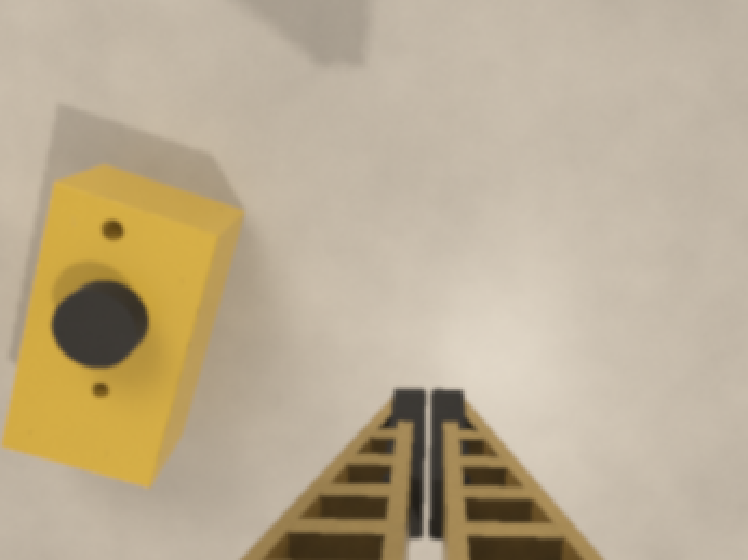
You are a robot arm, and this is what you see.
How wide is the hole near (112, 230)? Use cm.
0.7
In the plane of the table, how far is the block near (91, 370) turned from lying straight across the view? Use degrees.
72
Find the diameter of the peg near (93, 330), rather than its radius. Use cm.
2.5
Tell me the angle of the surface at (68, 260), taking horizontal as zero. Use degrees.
0
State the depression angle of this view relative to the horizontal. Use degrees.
72
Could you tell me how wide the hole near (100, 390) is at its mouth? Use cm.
0.6
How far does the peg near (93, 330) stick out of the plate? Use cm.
1.1
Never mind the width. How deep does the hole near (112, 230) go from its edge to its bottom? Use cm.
1.3
